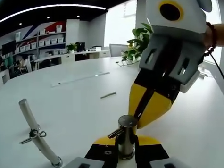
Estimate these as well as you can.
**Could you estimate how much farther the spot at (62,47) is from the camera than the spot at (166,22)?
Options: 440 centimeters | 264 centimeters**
440 centimeters

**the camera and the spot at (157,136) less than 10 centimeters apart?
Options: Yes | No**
No

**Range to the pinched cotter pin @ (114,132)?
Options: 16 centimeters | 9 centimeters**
9 centimeters

